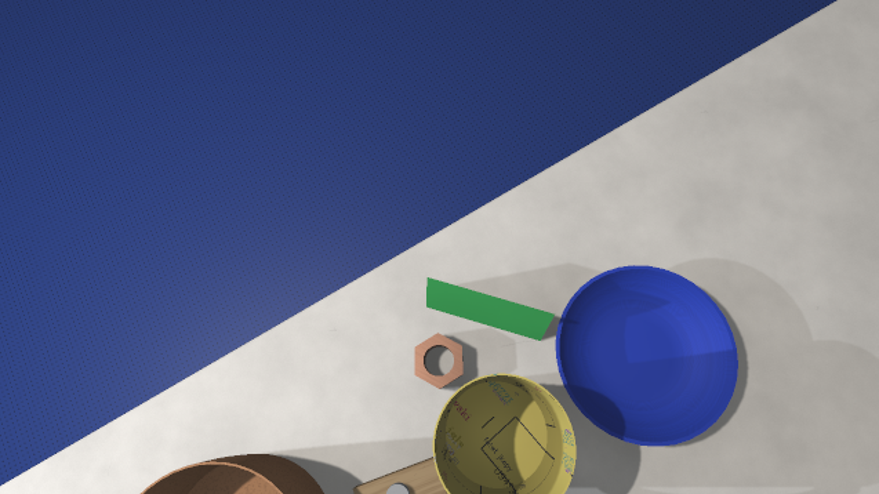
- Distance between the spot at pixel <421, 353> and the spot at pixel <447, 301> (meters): 0.047
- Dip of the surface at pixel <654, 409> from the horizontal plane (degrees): 28
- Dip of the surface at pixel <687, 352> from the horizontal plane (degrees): 22
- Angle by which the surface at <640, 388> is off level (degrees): 0
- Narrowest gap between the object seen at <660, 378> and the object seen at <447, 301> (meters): 0.007
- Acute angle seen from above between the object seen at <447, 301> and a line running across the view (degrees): 17
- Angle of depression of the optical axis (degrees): 75
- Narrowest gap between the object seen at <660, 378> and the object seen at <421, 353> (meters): 0.073
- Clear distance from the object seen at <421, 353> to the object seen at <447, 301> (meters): 0.020
